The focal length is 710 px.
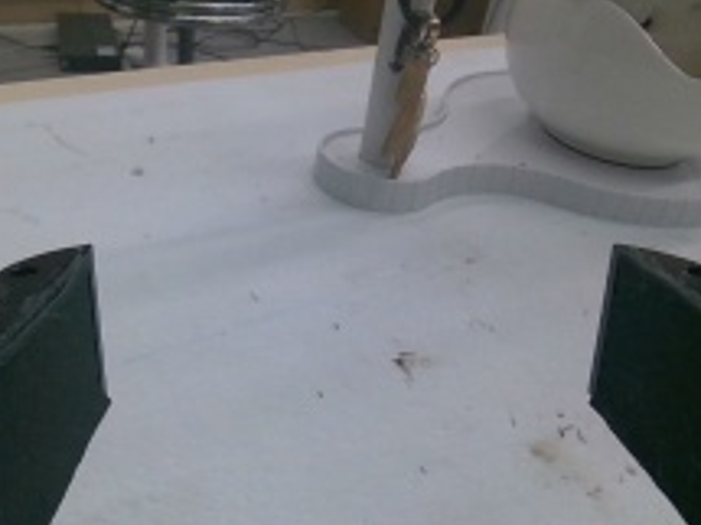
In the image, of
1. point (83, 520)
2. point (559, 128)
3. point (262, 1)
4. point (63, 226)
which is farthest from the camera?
point (262, 1)

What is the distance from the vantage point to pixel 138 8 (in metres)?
1.05

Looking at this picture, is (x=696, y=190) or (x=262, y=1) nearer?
(x=696, y=190)

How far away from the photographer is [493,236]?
0.32m

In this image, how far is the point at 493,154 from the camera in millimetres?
358

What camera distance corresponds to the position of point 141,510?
0.17 m

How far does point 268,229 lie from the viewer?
0.29 m

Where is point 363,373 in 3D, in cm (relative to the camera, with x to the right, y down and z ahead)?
(0.4, 3.6, 23.0)

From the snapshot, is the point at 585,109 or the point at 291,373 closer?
the point at 291,373

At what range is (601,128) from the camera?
13.79 inches

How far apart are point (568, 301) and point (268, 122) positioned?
186mm

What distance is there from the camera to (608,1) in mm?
316

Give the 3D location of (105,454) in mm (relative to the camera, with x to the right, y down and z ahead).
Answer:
(-66, 52, 184)

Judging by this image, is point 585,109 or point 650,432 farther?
point 585,109

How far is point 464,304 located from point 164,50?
1.95 metres

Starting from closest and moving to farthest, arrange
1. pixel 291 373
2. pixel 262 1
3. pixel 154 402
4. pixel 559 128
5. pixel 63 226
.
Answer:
pixel 154 402
pixel 291 373
pixel 63 226
pixel 559 128
pixel 262 1

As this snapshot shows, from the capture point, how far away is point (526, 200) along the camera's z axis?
1.150ft

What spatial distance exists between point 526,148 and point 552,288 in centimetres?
10.5

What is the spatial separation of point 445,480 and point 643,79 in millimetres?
213

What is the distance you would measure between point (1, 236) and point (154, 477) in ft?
0.43

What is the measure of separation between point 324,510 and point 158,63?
2036mm

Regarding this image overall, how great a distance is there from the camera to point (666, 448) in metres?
0.10

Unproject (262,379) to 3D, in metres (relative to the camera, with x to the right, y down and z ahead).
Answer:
(-0.028, 0.037, 0.219)
